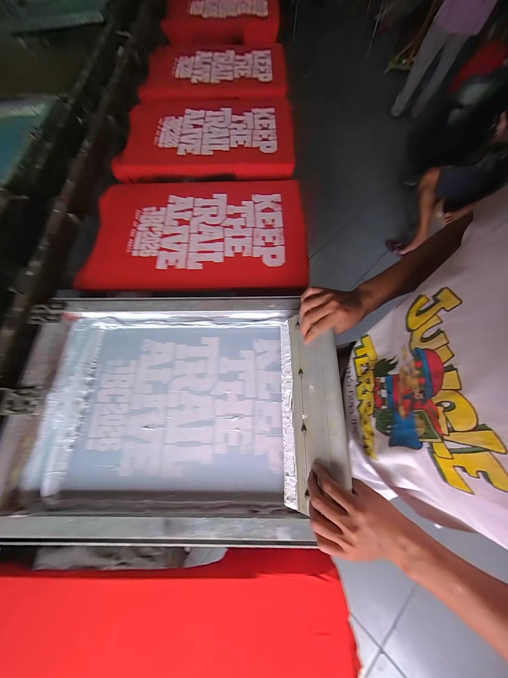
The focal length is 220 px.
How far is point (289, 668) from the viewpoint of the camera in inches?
14.18

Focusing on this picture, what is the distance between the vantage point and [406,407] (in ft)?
0.820

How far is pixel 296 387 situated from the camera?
0.421 meters

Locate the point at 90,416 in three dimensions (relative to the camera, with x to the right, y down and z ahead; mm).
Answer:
(-346, 164, 461)

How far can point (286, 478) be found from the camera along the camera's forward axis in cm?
39.3

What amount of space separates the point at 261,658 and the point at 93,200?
1.195 m

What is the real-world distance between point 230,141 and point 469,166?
4.838ft

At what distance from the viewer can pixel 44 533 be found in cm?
37.0

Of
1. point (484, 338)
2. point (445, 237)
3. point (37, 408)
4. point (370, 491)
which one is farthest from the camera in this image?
point (37, 408)

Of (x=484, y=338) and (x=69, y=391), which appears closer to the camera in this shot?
(x=484, y=338)

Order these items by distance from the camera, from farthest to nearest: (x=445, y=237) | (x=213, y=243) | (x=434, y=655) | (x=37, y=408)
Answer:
(x=434, y=655) > (x=213, y=243) > (x=37, y=408) > (x=445, y=237)

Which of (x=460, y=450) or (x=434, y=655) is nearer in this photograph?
(x=460, y=450)

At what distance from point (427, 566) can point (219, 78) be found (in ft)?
5.145

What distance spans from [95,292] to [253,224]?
0.476 meters

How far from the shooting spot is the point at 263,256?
0.604 m

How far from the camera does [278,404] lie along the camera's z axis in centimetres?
46.0

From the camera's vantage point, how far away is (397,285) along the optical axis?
40.0 centimetres

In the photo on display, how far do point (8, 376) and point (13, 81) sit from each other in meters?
1.656

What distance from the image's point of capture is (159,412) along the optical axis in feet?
1.514

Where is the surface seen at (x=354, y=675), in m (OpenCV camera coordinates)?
(0.158, 0.531, 0.344)

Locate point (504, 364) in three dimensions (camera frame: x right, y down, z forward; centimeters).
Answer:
(17.8, 1.8, 15.5)

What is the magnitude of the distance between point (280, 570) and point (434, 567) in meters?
0.236

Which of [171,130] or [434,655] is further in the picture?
[434,655]
